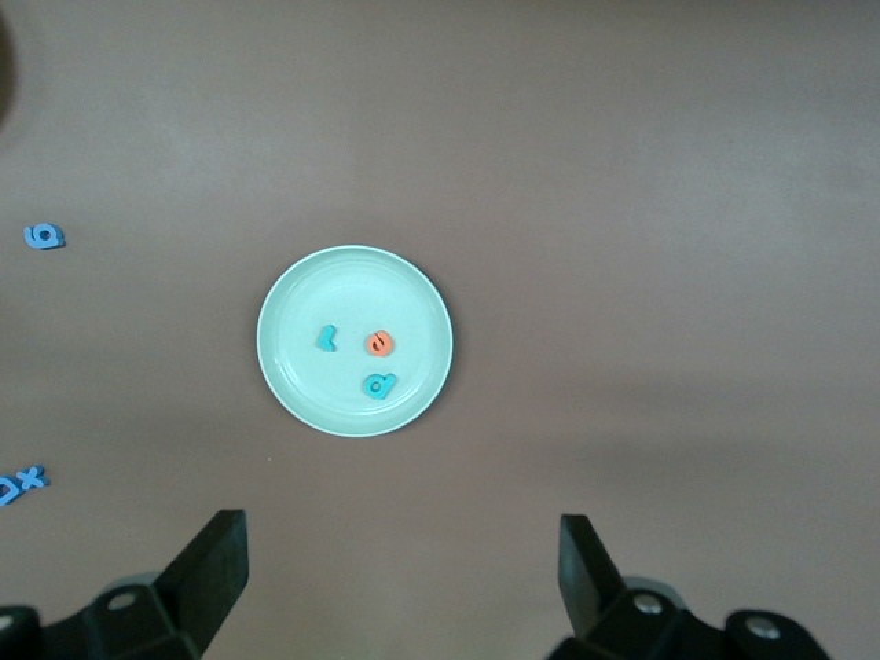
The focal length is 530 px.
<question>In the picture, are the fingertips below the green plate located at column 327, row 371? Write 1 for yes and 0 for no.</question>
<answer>1</answer>
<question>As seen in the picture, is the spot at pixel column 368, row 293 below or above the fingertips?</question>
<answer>above</answer>
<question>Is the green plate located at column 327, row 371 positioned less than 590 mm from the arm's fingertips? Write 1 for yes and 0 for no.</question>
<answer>1</answer>
